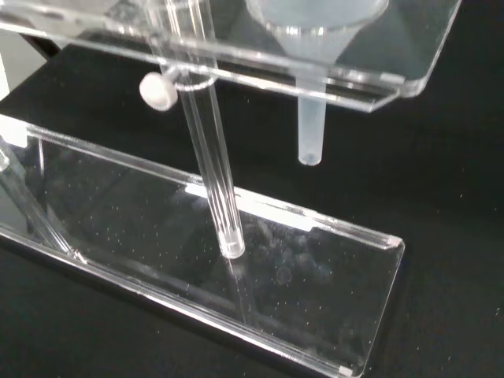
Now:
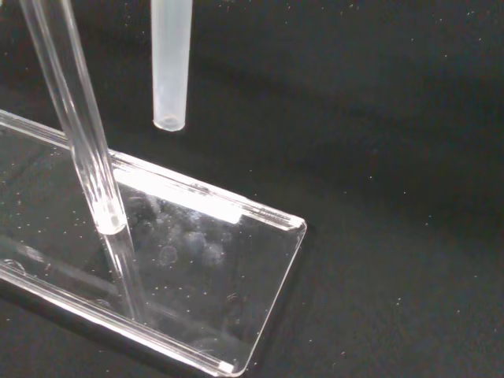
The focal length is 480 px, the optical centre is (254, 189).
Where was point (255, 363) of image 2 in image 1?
[370, 368]
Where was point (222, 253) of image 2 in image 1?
[330, 272]
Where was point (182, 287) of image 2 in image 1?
[299, 302]
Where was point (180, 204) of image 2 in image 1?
[288, 229]
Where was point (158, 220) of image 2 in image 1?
[271, 245]
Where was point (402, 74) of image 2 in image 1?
[483, 94]
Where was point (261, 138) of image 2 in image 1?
[353, 166]
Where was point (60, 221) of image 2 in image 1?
[191, 248]
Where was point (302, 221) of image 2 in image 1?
[399, 240]
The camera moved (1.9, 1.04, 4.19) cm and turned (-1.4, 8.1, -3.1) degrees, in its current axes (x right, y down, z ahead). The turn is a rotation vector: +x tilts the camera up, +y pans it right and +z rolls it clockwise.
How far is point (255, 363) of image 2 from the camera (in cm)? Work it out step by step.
Match in image 1: (370, 368)
Lens distortion: small
Corrected for the turn = (370, 368) rotated by (1.4, -8.1, 3.1) degrees = (290, 355)
Parallax in x = 290 - 255 = 35 px
Pixels from centre = 290 - 254 = 36 px
Depth = (focal length * move right - pixels from centre * move ahead) / parallax = (480 * 1.9 - 36 * 4.19) / 35 = (912 - 150.84) / 35 = 761.16 / 35 = 21.7 cm
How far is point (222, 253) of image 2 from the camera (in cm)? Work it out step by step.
Match in image 1: (330, 272)
Lens distortion: small
Corrected for the turn = (330, 272) rotated by (1.4, -8.1, 3.1) degrees = (257, 261)
Parallax in x = 257 - 222 = 35 px
Pixels from centre = 257 - 254 = 3 px
Depth = (focal length * move right - pixels from centre * move ahead) / parallax = (480 * 1.9 - 3 * 4.19) / 35 = (912 - 12.57) / 35 = 899.43 / 35 = 25.7 cm
